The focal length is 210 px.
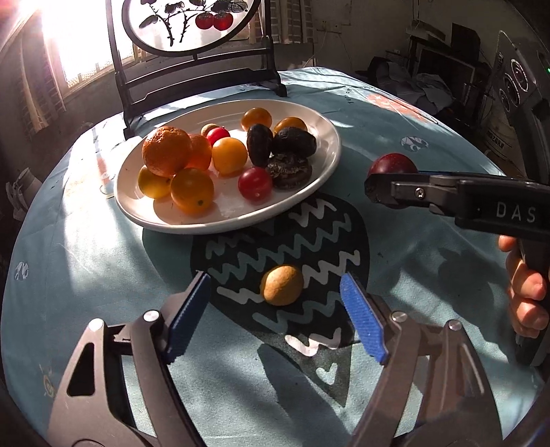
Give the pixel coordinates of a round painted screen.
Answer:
(193,24)

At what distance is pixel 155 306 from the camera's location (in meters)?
0.128

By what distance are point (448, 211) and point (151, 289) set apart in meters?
0.195

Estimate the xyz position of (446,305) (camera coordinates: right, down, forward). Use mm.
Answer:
(134, 69, 114)

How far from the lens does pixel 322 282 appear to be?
0.464 feet

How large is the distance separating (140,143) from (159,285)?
0.665ft

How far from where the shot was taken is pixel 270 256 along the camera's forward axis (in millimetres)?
153

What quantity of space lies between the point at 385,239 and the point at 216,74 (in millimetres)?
465

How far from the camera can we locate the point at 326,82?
46.5 centimetres

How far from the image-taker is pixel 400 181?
10.5cm

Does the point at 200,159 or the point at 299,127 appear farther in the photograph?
the point at 299,127

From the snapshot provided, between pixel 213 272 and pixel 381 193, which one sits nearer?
pixel 381 193

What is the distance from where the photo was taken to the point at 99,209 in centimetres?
19.0

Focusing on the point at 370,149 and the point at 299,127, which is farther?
the point at 370,149

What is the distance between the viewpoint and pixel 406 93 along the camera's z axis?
0.768 metres

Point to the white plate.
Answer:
[319, 161]

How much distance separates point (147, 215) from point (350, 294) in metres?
0.173

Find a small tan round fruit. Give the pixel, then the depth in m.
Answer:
[282,285], 0.118 m

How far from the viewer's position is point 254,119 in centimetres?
24.3

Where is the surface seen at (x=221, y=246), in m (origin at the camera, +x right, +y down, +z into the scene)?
(-0.041, 0.022, 0.157)
